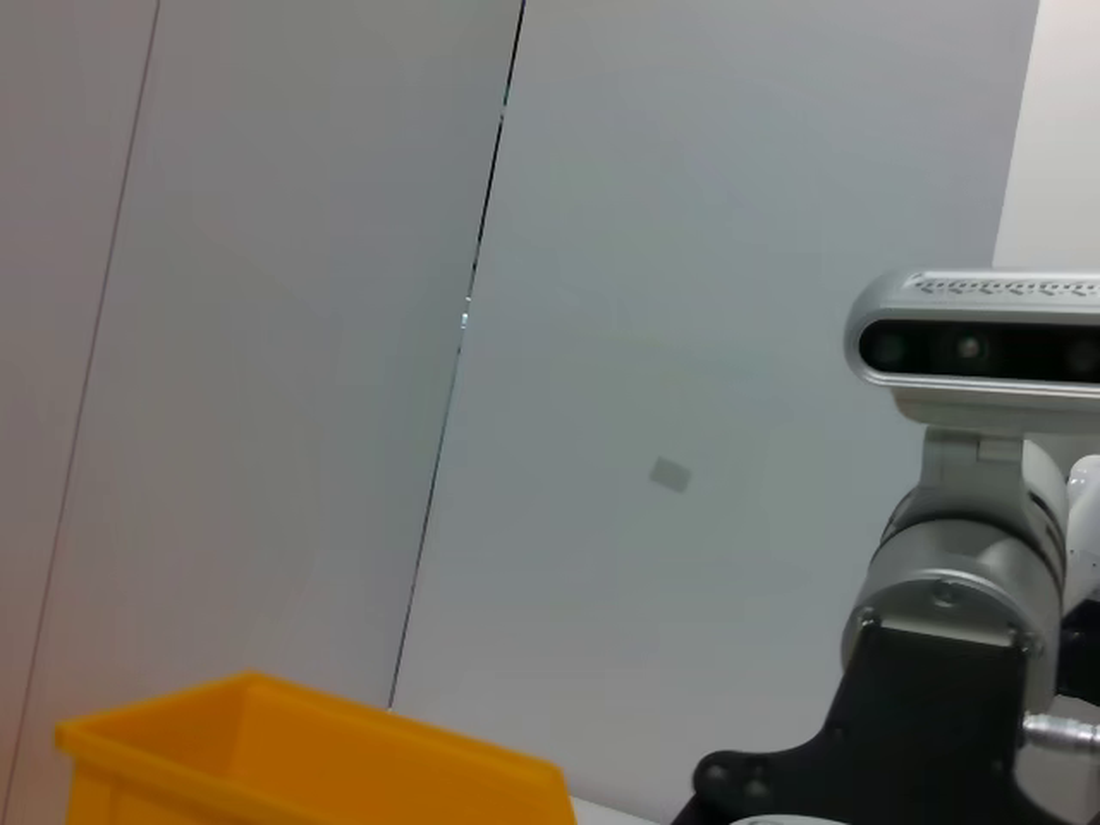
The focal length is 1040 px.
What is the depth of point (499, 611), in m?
0.855
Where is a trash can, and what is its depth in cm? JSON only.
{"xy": [311, 757], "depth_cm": 54.4}
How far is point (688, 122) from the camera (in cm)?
82.8
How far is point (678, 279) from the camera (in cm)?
82.6
